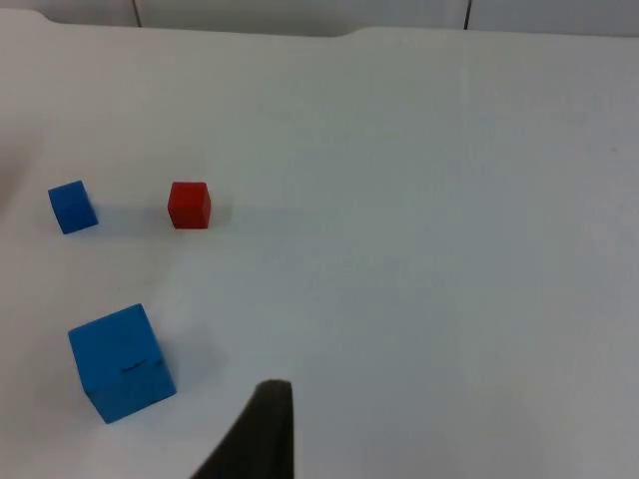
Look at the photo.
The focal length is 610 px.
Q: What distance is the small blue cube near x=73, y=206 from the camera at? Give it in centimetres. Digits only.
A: 50.5
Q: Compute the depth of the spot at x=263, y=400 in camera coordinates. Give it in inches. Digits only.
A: 4.1
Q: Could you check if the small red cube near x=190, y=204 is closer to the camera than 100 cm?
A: yep
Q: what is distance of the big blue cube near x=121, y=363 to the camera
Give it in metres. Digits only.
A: 0.384
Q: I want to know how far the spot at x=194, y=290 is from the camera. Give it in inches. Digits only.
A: 18.8
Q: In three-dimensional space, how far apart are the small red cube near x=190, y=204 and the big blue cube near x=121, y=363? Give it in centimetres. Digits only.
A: 16.3
